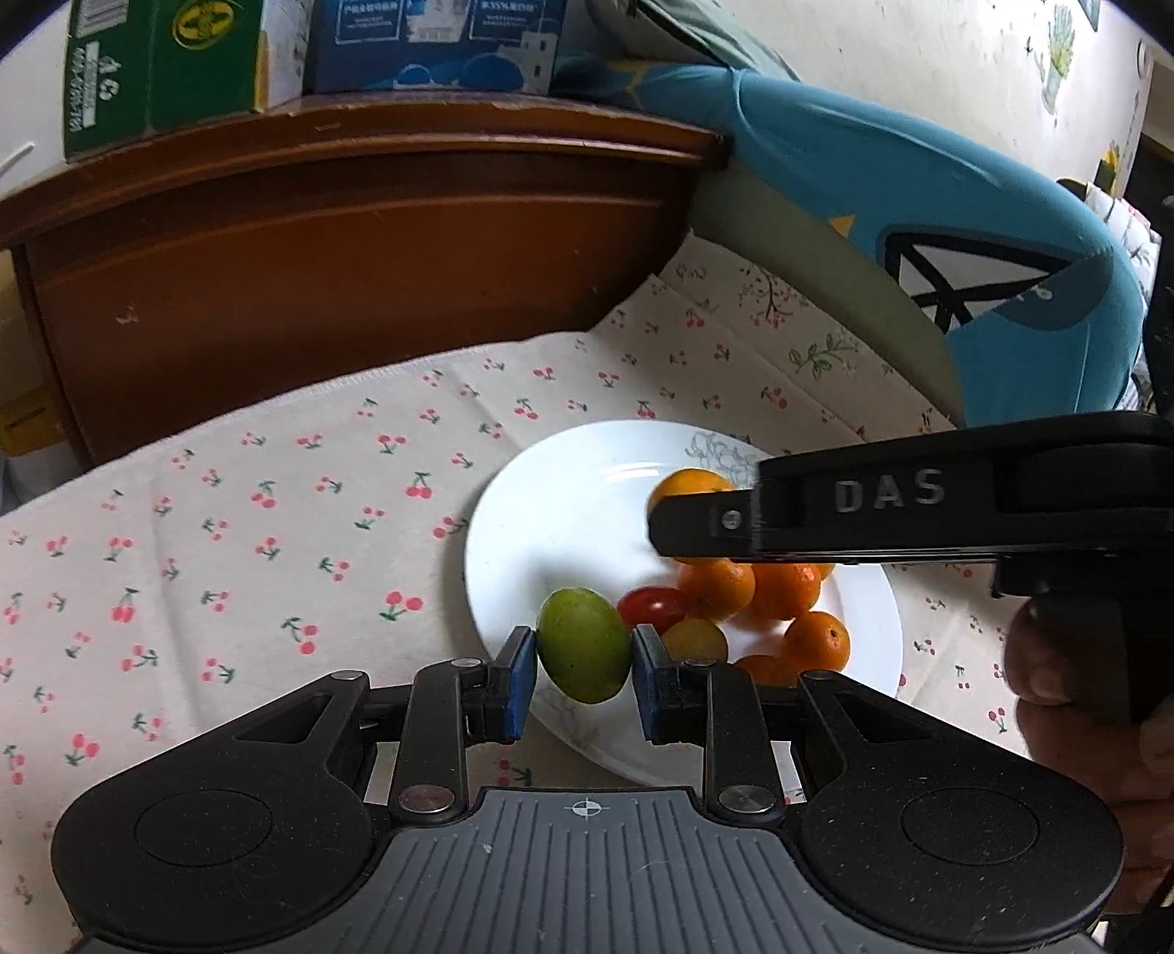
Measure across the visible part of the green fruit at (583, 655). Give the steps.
Physical size ~ 3.1 cm
Edge pixels: (583, 588), (583, 702)
Apparent size = 702 - 588 = 114 px
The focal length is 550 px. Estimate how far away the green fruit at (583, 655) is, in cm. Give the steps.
Distance from the camera = focal length * physical size / apparent size = 550 * 3.1 / 114 = 15.0 cm
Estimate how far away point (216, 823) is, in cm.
4.7
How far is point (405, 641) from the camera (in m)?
0.197
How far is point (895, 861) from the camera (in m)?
0.044
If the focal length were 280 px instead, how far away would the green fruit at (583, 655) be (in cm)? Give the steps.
Distance from the camera = focal length * physical size / apparent size = 280 * 3.1 / 114 = 7.6 cm
